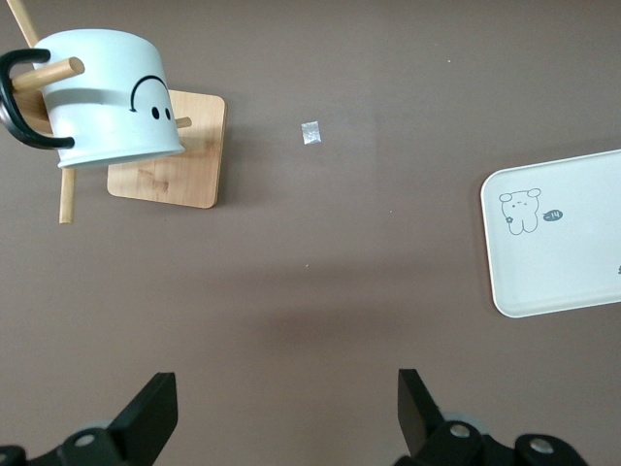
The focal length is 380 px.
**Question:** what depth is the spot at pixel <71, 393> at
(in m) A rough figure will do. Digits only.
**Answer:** 0.60

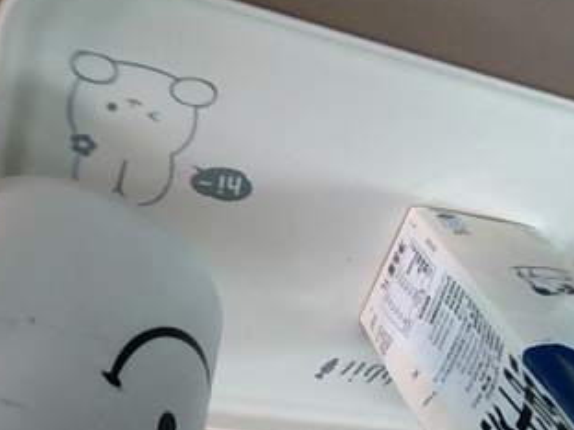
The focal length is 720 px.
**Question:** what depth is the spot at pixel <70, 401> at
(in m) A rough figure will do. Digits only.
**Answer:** 0.12

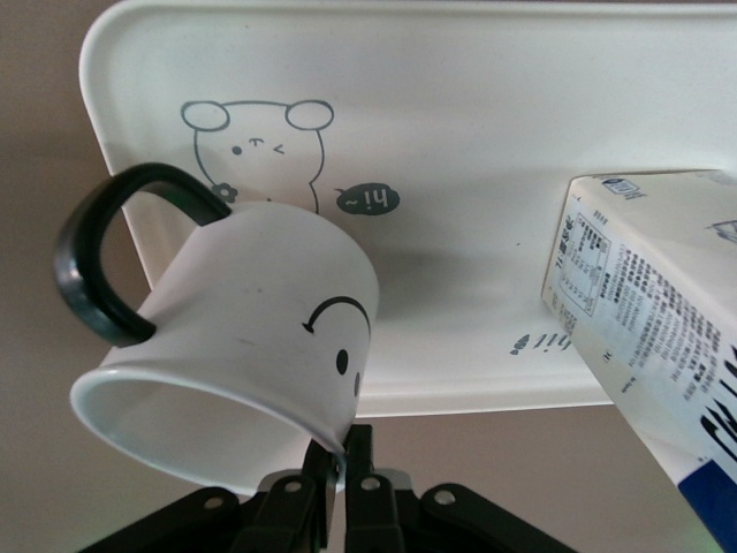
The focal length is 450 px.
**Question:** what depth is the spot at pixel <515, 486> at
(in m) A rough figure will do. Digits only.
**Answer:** 0.36

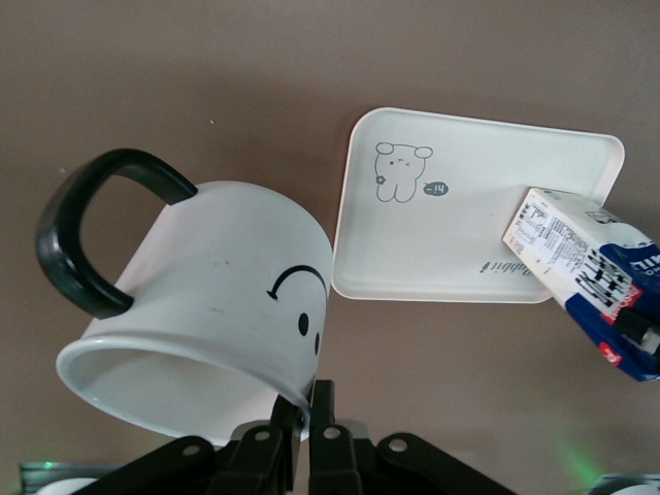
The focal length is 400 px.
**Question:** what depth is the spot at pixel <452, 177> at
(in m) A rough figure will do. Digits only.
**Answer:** 0.42

